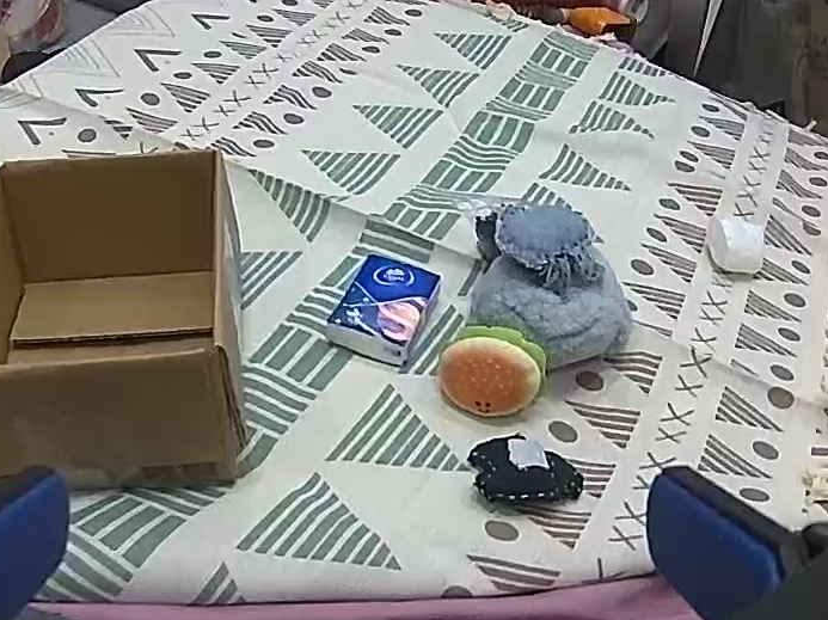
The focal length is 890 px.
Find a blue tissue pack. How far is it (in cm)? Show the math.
Position in the image: (385, 311)
Edge pixels: (342, 288), (422, 326)
Size in the image = √((422 - 342)² + (326 - 288)²) = 89 px
Real size ≈ 5.8 cm
Distance = focal length · real size / size in the image = 890 · 5.8 / 89 = 58.0 cm
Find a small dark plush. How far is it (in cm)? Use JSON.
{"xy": [522, 472], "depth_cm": 47.1}
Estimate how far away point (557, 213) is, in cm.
54.4
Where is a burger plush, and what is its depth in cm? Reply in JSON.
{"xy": [489, 374], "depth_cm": 51.2}
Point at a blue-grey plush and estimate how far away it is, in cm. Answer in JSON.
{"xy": [546, 284], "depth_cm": 53.1}
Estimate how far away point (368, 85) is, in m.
0.830
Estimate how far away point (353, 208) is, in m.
0.667
